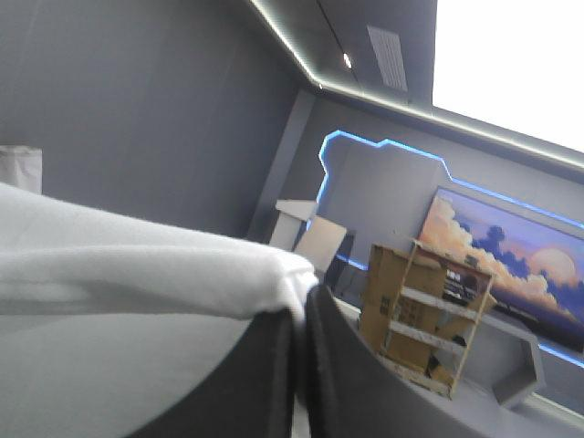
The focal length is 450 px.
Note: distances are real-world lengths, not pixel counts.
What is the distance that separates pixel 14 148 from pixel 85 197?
0.721 metres

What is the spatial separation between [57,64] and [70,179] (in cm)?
78.6

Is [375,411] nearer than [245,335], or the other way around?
[375,411]

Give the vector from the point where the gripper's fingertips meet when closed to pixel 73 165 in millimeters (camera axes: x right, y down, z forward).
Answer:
(-1516, -256, 3035)

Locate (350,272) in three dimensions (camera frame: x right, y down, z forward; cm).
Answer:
(75.3, 94.4, 570.3)

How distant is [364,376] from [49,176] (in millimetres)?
3360

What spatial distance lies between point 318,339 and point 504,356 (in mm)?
5598

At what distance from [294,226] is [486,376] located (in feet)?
8.952

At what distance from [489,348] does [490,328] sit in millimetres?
203

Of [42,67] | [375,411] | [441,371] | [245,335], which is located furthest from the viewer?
[441,371]

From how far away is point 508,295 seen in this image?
534.0 centimetres

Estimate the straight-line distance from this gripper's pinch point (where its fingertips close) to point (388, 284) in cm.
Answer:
461.6

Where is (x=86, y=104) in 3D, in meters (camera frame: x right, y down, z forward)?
(-1.405, -0.640, 3.114)

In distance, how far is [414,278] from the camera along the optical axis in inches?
177.14

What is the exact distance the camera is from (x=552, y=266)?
17.322ft

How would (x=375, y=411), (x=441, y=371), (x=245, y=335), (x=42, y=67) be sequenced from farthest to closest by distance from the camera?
(x=441, y=371) > (x=42, y=67) > (x=245, y=335) > (x=375, y=411)

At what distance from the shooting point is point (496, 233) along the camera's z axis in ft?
17.863

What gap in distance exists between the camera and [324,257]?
528.3 centimetres

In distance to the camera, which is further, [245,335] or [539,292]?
[539,292]

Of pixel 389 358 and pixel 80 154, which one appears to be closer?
pixel 80 154

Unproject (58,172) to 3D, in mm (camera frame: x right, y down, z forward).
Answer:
(-1571, -175, 3073)

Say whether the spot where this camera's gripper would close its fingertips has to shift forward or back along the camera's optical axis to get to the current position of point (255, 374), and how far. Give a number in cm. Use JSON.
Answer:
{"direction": "back", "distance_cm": 4.6}

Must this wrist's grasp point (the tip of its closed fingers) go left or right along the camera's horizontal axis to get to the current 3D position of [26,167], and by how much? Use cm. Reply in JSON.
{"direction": "left", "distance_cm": 162.5}

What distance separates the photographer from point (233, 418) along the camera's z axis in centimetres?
6.3

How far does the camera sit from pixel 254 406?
0.067 meters

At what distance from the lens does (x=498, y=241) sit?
5429mm

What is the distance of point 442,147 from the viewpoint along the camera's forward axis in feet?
18.779
